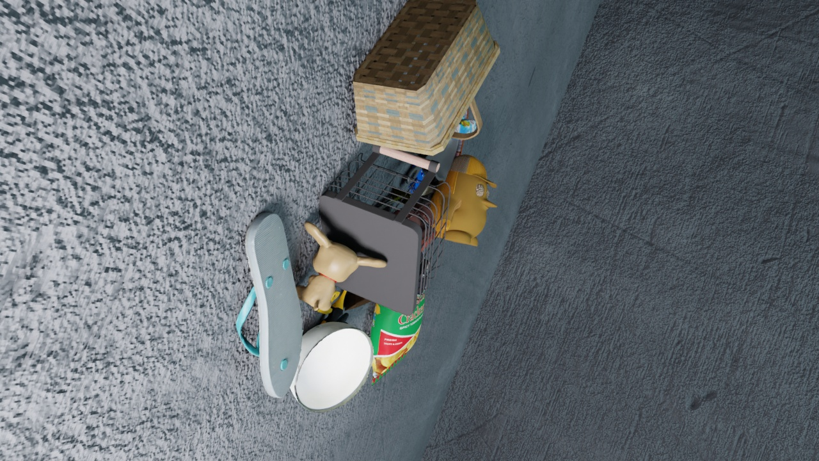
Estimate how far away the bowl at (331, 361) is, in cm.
97.1
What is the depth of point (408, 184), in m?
1.167
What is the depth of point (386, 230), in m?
0.868
